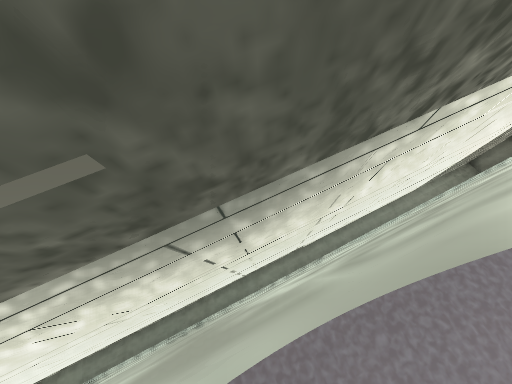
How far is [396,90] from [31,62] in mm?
295

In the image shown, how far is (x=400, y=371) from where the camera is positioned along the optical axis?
43.35 inches

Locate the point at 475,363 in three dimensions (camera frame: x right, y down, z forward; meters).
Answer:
(1.274, 0.996, 1.098)

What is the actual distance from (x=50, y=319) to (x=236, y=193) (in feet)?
1.382

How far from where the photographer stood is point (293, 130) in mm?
194

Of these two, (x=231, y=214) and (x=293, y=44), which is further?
(x=231, y=214)

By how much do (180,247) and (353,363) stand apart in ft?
4.649

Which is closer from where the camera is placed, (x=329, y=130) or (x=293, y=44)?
(x=293, y=44)

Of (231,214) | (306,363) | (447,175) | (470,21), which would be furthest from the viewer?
(447,175)

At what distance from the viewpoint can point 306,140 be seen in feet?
0.721

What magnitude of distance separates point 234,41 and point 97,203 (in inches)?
6.38

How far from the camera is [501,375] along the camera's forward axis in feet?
3.511

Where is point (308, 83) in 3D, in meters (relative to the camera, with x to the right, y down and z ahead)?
(0.042, -0.087, 0.151)

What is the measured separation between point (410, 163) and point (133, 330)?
155.8 centimetres

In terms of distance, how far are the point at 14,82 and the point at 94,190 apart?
83 millimetres

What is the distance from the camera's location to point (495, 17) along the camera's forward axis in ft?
0.608

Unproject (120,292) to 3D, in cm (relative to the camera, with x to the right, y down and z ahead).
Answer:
(-27.8, 20.7, 38.9)

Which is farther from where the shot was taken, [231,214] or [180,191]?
[231,214]

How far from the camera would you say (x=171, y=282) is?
1.683 ft

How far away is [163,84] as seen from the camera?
107mm

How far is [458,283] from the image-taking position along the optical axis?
1.277m

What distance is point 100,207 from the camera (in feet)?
0.539

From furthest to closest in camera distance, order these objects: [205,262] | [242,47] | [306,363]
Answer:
[306,363], [205,262], [242,47]
